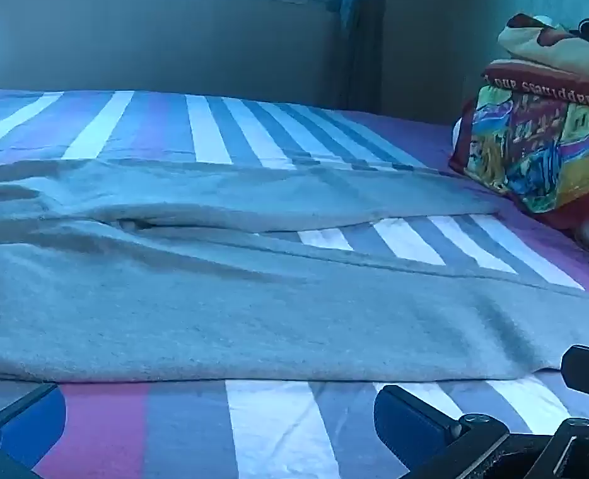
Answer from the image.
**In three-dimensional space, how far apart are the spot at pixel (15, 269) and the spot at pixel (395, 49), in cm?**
My estimate is 225.1 cm.

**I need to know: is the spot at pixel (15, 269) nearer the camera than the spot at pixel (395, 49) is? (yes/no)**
Yes.

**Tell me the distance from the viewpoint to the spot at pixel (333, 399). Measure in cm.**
29.5 cm.

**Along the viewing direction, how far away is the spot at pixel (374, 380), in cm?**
It's 32.3 cm away.

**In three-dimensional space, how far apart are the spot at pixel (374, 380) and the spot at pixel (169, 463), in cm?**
I'd say 16.1 cm.

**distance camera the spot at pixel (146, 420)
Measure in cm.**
Roughly 24.2 cm.

